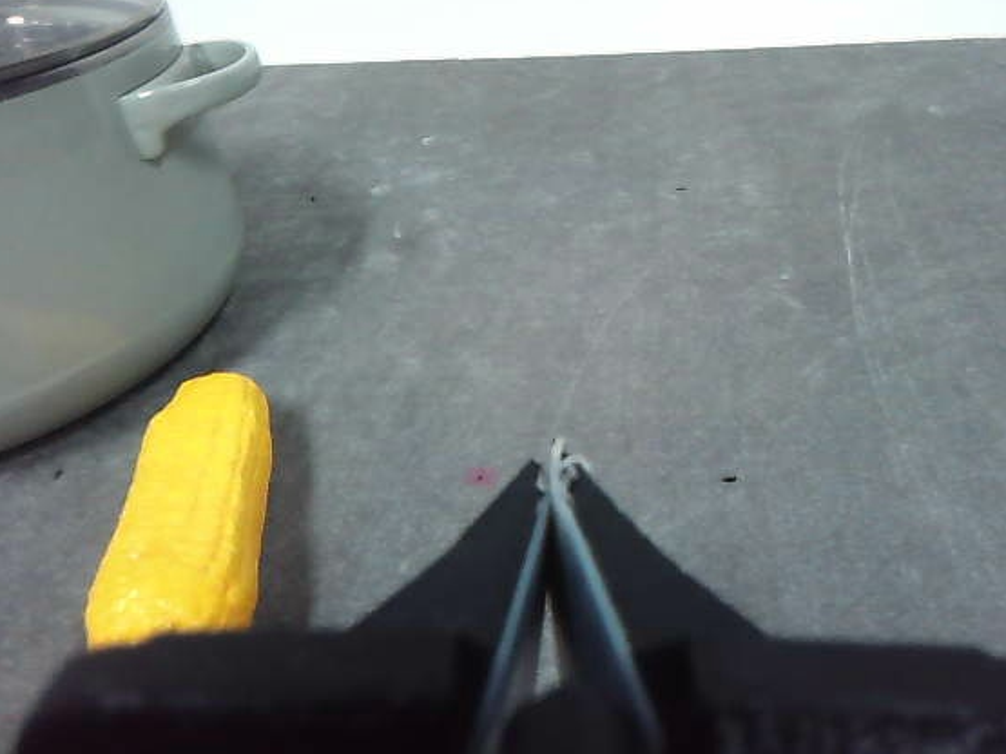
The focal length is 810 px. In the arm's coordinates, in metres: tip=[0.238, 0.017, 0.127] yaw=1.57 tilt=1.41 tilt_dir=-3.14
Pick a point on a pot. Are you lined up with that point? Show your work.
Pot: pixel (84, 214)
Where the gripper would land if it went straight down: below the image
Error right in the image ≈ -0.166 m
Error up in the image ≈ 0.173 m
Image right, in the arm's axes = (cos(yaw), sin(yaw)) = (cos(1.57), sin(1.57)) = (0.001, 1.000)
Image up, in the arm's axes = (-sin(yaw), cos(yaw)) = (-1.000, 0.001)
Move = error right · image right + error up · image up = -0.166 · (0.001, 1.000) + 0.173 · (-1.000, 0.001) = (-0.173, -0.166) m
Goal = tip + move = (0.238, 0.017) + (-0.173, -0.166) = (0.065, -0.149) m
Distance to move = √((-0.173)² + (-0.166)²) = 0.240 m
Lined up (within 0.02 m)? 0.240 ≥ 0.02, so no
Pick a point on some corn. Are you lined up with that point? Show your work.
Corn: pixel (189, 513)
Where the gripper would land if it went straight down: below the image
Error right in the image ≈ -0.109 m
Error up in the image ≈ 0.084 m
Image right, in the arm's axes = (cos(yaw), sin(yaw)) = (cos(1.57), sin(1.57)) = (0.001, 1.000)
Image up, in the arm's axes = (-sin(yaw), cos(yaw)) = (-1.000, 0.001)
Move = error right · image right + error up · image up = -0.109 · (0.001, 1.000) + 0.084 · (-1.000, 0.001) = (-0.084, -0.109) m
Goal = tip + move = (0.238, 0.017) + (-0.084, -0.109) = (0.154, -0.092) m
Distance to move = √((-0.084)² + (-0.109)²) = 0.138 m
Lined up (within 0.02 m)? 0.138 ≥ 0.02, so no
